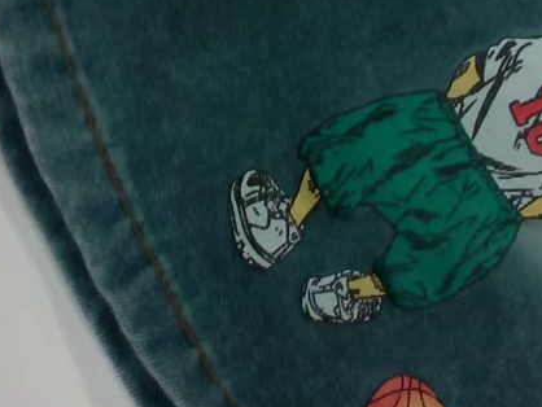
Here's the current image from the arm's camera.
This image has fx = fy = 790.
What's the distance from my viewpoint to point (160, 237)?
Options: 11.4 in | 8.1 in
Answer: 8.1 in
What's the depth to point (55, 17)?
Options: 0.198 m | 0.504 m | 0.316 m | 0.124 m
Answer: 0.198 m
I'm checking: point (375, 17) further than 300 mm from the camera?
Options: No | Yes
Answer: No
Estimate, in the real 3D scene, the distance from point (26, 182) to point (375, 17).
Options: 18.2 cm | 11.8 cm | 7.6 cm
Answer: 11.8 cm
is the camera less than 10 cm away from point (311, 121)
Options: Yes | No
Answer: No
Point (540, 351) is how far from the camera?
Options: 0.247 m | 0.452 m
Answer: 0.247 m
